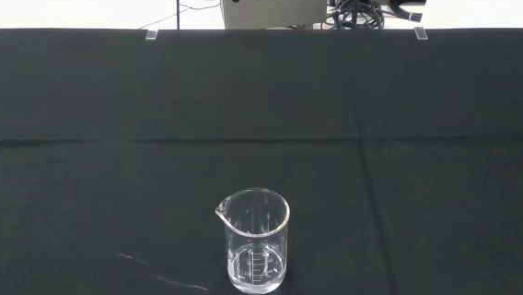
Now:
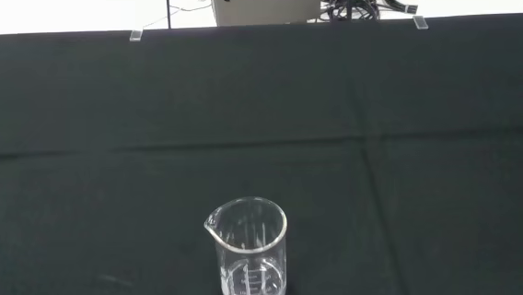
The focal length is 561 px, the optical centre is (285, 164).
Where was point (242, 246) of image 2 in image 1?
[248, 232]
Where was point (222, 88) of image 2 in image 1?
[231, 88]
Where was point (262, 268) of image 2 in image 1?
[265, 253]
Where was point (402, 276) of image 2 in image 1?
[392, 265]
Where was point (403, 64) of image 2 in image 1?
[402, 72]
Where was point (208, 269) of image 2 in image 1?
[214, 252]
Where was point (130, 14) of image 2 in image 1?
[140, 10]
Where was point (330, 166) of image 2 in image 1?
[330, 164]
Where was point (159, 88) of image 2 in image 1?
[173, 85]
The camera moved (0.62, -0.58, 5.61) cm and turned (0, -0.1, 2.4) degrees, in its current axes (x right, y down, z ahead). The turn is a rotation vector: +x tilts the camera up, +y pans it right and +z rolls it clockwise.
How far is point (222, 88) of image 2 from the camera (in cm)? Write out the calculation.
Same point in image 1: (231, 88)
Lens distortion: small
With the camera's turn undone = (231, 88) rotated by (0, 0.1, -2.4) degrees = (229, 90)
Disparity in x = 229 - 222 = 7 px, too small to triangulate
Estimated depth ≈ 84.9 cm
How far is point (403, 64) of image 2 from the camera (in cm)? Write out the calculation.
Same point in image 1: (402, 72)
Lens distortion: small
With the camera's turn undone = (402, 72) rotated by (0, 0.1, -2.4) degrees = (399, 67)
Disparity in x = 399 - 403 = -4 px, too small to triangulate
Estimated depth ≈ 89.7 cm
